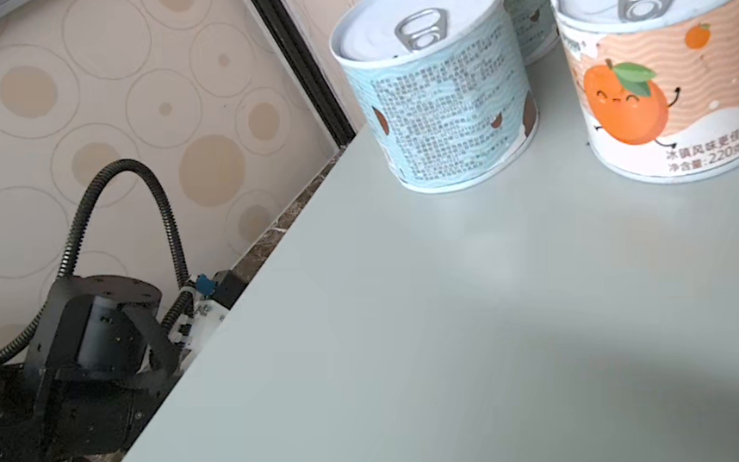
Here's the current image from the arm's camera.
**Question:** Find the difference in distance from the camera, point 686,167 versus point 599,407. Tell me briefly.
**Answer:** 3.0 centimetres farther.

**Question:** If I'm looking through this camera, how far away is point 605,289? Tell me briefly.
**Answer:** I'd say 17.4 centimetres.

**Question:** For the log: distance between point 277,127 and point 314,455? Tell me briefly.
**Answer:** Best guess: 86.6 centimetres.

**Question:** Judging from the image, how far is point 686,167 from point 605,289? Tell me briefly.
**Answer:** 5.2 centimetres or so.

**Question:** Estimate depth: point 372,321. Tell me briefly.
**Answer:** The depth is 21.4 centimetres.

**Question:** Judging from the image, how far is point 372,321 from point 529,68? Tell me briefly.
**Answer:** Close to 15.1 centimetres.

